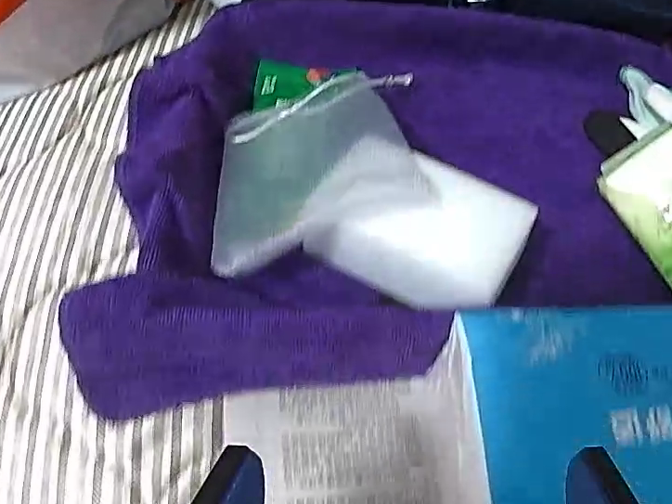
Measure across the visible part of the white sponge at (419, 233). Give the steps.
Real size ≈ 5.7 cm
Edges: (389, 295), (452, 167)
Size in the image = √((452 − 389)² + (295 − 167)²) = 143 px
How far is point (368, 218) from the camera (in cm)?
20.8
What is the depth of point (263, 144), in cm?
24.5
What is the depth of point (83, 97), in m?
0.288
